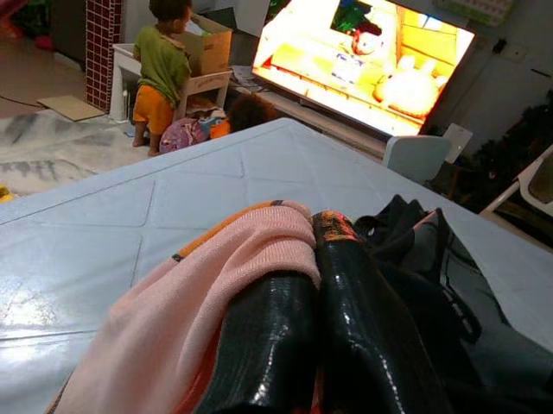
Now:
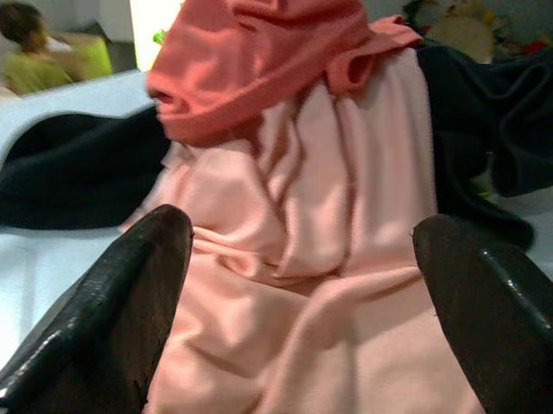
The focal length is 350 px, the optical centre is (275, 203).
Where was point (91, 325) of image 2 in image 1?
on the gripper
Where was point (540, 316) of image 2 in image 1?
on the gripper
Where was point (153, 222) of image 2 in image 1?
on the gripper
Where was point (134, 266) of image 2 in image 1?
on the gripper
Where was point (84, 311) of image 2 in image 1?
on the gripper
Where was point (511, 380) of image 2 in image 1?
on the gripper
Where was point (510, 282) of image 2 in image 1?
on the gripper
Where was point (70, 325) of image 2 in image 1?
on the gripper
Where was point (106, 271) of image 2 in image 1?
on the gripper
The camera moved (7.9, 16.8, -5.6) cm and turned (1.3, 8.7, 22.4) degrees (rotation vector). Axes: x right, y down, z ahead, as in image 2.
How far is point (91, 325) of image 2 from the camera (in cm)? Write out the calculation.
Same point in image 1: it moves with the camera, so can't triangulate
Estimated depth ≈ 5.6 cm
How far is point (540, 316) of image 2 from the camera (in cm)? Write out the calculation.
Same point in image 1: it moves with the camera, so can't triangulate
Estimated depth ≈ 6.0 cm
